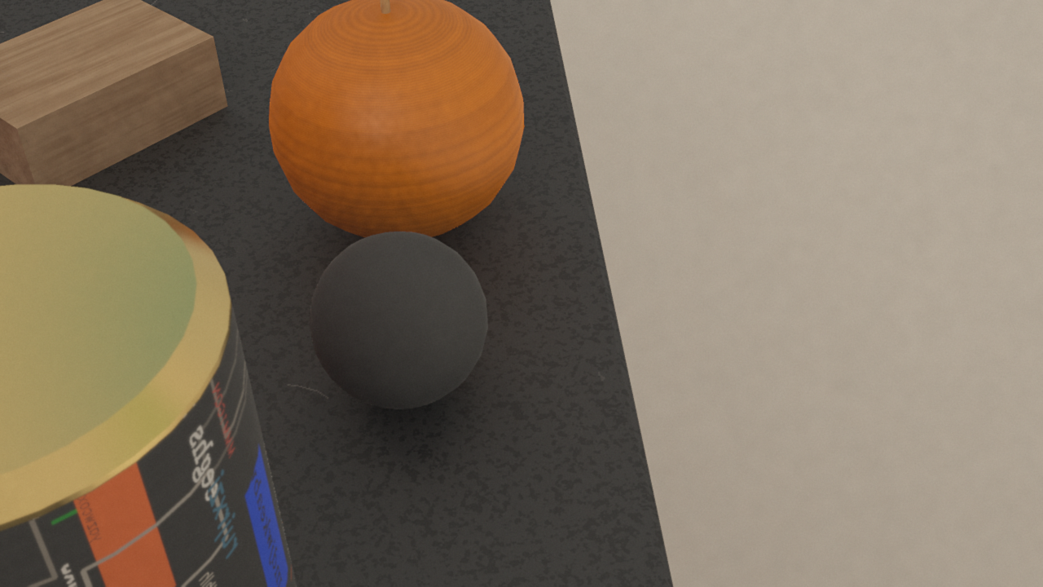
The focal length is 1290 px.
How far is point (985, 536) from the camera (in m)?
1.147
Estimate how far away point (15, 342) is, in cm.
17.5
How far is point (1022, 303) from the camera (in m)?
1.387
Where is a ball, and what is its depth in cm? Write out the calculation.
Pixel: (398, 319)
Endpoints: (398, 231), (398, 408)
Apparent size = 408 − 231 = 177 px
Physical size ≈ 4.1 cm
Depth = focal length × physical size ÷ apparent size = 1290 × 4.1 ÷ 177 = 29.9 cm
